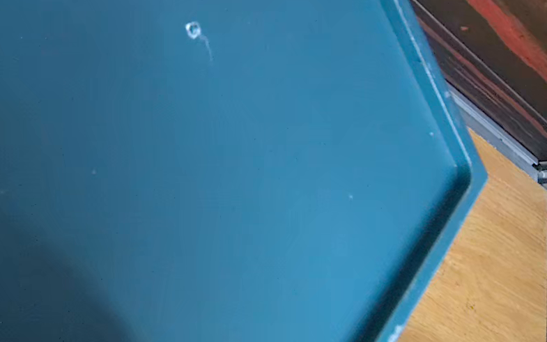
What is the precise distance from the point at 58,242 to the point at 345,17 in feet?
0.39

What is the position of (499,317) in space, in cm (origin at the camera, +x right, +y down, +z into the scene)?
(27.2, 17.6, 71.4)

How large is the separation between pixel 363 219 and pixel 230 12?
0.242ft

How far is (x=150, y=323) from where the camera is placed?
3.97 inches

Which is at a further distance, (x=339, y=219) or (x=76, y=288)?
(x=339, y=219)

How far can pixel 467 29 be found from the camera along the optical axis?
0.58 meters

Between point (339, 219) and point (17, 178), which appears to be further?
point (339, 219)

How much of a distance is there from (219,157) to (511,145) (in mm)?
741

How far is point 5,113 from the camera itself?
0.264 ft

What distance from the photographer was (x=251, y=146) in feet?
0.43

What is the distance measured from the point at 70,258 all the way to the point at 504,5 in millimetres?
545

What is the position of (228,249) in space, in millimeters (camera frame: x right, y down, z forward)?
(-12, 19, 120)

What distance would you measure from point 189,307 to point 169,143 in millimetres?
37

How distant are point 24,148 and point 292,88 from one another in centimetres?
8.3

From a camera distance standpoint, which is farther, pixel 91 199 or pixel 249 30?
pixel 249 30

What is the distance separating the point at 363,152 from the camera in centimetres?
16.5

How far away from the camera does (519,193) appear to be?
802mm

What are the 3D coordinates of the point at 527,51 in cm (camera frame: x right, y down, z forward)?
(25.8, -12.2, 60.3)

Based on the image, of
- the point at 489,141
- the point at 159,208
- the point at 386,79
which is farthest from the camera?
the point at 489,141

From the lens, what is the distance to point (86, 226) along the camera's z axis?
92 millimetres

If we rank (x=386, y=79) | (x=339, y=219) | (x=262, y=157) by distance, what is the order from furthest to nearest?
1. (x=386, y=79)
2. (x=339, y=219)
3. (x=262, y=157)

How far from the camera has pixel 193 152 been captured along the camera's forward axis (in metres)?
0.12

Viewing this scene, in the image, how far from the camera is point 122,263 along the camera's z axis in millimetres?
97
